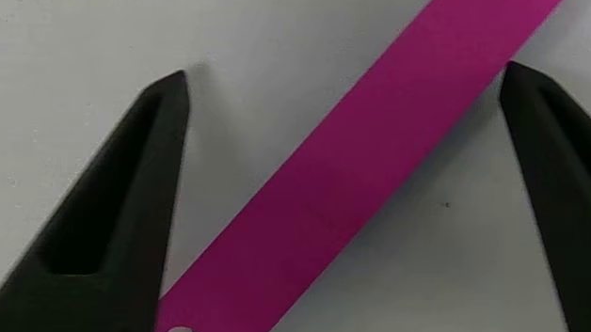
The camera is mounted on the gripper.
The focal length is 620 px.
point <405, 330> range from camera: 5.1 inches
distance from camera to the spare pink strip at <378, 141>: 4.7 inches
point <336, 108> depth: 4.8 inches
